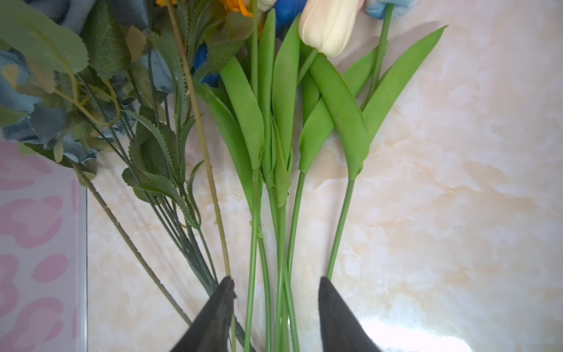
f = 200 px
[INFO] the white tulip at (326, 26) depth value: 11.5 centimeters.
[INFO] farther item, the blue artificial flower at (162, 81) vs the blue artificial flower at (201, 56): The blue artificial flower at (162, 81).
